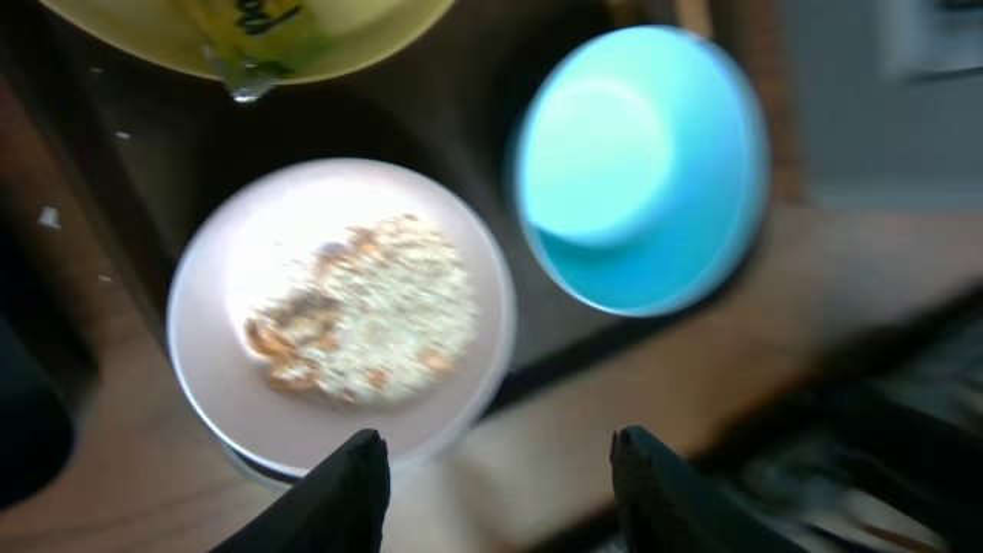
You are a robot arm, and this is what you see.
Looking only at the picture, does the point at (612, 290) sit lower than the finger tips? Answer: No.
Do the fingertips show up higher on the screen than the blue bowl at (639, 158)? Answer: No.
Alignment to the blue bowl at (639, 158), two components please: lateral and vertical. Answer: 0.073 metres right and 0.015 metres up.
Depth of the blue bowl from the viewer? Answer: Roughly 0.253 metres.
